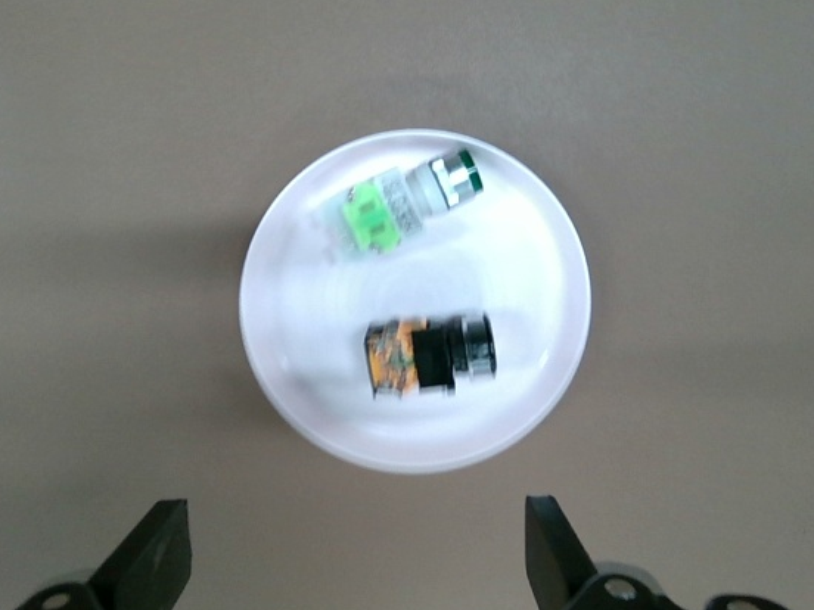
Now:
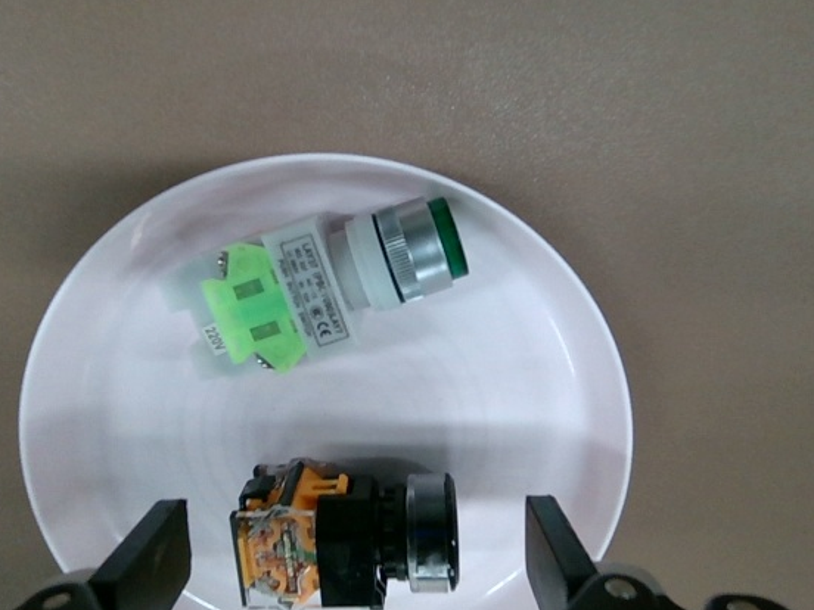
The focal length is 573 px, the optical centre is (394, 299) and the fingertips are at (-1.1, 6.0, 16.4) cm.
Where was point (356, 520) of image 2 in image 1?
[434, 339]
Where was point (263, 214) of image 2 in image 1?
[368, 170]
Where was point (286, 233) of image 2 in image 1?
[385, 175]
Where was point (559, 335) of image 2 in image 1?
[542, 228]
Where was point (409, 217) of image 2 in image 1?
[448, 161]
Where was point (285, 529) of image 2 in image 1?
[394, 348]
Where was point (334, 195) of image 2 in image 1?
[405, 154]
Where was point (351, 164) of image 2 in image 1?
[412, 136]
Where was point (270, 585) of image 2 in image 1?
[389, 381]
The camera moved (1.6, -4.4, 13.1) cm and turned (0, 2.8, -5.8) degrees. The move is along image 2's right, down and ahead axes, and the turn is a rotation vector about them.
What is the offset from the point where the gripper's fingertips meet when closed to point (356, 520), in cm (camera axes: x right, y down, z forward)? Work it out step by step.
Match in image 1: (434, 339)
Lens distortion: small
Corrected for the turn = (434, 339) rotated by (0, -2.8, 5.8) degrees = (402, 341)
Parallax in y = 341 − 520 = -179 px
Pixels from centre = 341 − 299 = 42 px
Depth = (focal length × move down − pixels from centre × move ahead) / parallax = (573 × (-4.4) − 42 × 13.1) / (-179) = (-2521.2 − 550.2) / (-179) = -3071.4 / (-179) = 17.2 cm
Right of the camera = (x − centre x) × depth / focal length = (356 − 394) × 17.2 / 573 = -1.1 cm
Down from the camera = (y − centre y) × depth / focal length = (520 − 299) × 17.2 / 573 = 6.6 cm
From the fingertips = (right, down, depth) − fingertips = (-1.1, 6.6, 17.2) − (-1.1, 6.0, 16.4) = (0.0, 0.6, 0.8) cm
Between the fingers? maybe
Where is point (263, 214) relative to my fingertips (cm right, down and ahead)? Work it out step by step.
Match in image 1: (368, 170)
Lens distortion: small
Corrected for the turn = (368, 170) rotated by (0, -2.8, 5.8) degrees = (353, 166)
Parallax in x = 353 − 263 = 90 px
Pixels from centre = 353 − 394 = -41 px
Depth = (focal length × move right − pixels from centre × move ahead) / parallax = (573 × 1.6 − (-41) × 13.1) / 90 = (916.8 − (-537.1)) / 90 = 1453.9 / 90 = 16.2 cm
Right of the camera = (x − centre x) × depth / focal length = (263 − 394) × 16.2 / 573 = -3.7 cm
Down from the camera = (y − centre y) × depth / focal length = (214 − 299) × 16.2 / 573 = -2.4 cm
From the fingertips = (right, down, depth) − fingertips = (-3.7, -2.4, 16.2) − (-1.1, 6.0, 16.4) = (-2.6, -8.4, -0.2) cm
Between the fingers? no
